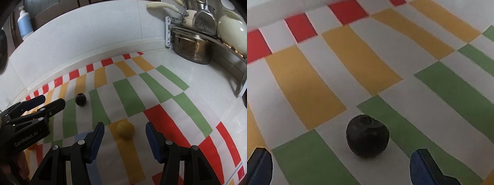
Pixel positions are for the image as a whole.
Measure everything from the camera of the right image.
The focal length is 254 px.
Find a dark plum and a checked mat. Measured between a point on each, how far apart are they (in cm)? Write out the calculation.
Dark plum: at (368, 136), depth ≈ 16.4 cm
Checked mat: at (459, 96), depth ≈ 21.5 cm
Difference in the image plane ≈ 9.5 cm
Depth difference = 21.5 - 16.4 = 5.1 cm
Distance = √(difference in the image plane² + depth difference²) = √(9.5² + 5.1²) = 10.8 cm
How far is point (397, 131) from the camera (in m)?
0.19
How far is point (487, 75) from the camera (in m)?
0.23
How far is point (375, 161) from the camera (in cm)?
17.5
